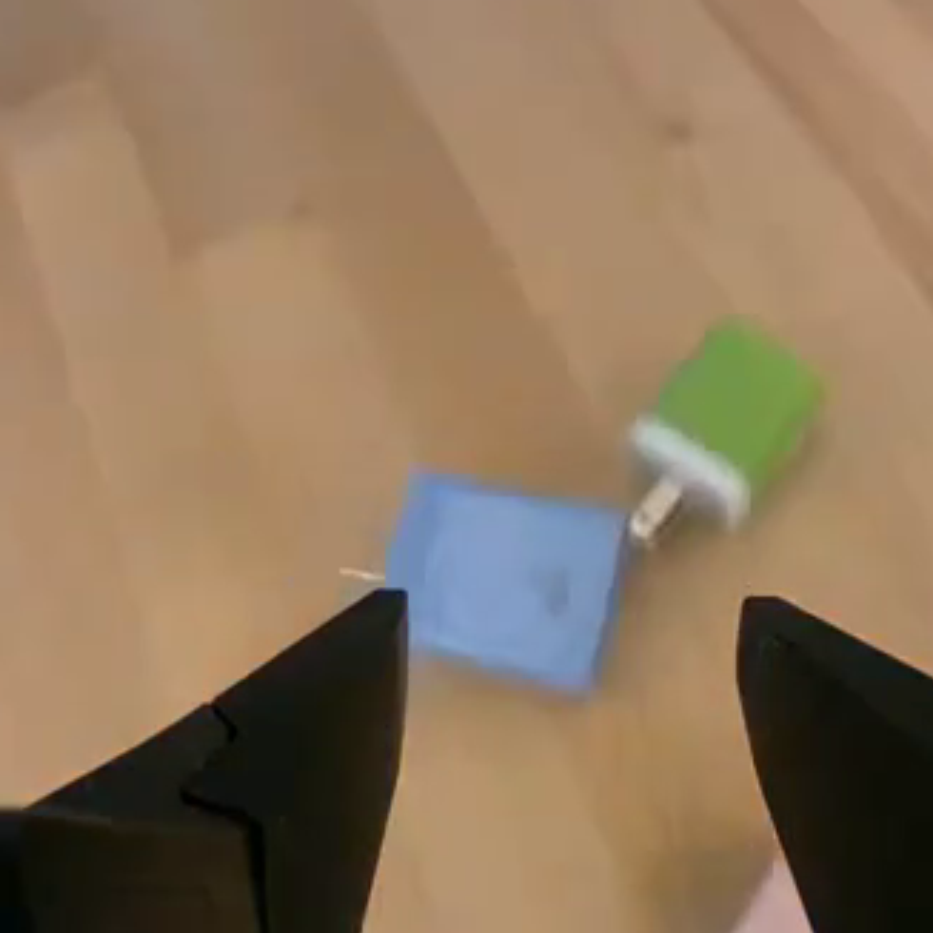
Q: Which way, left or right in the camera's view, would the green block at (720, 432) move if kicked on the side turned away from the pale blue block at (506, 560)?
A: left
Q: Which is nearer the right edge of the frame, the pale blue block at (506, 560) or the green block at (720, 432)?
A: the green block
